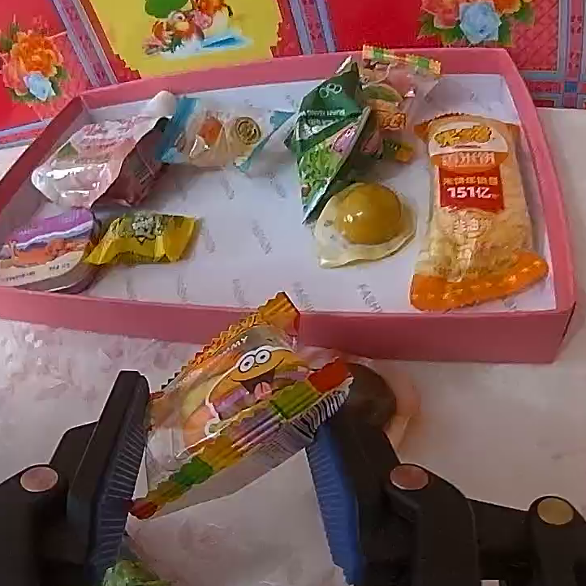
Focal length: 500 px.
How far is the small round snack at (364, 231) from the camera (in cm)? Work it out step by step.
Actual span ≈ 3.1 cm
Endpoints: (356, 183), (369, 259)
Span in the image = sqrt((369 - 356)^2 + (259 - 183)^2) = 77 px
Depth = focal length * actual span / span in the image = 500 * 3.1 / 77 = 20.1 cm
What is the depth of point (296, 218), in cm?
22.0
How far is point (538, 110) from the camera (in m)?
0.227
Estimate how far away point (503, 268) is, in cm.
15.8
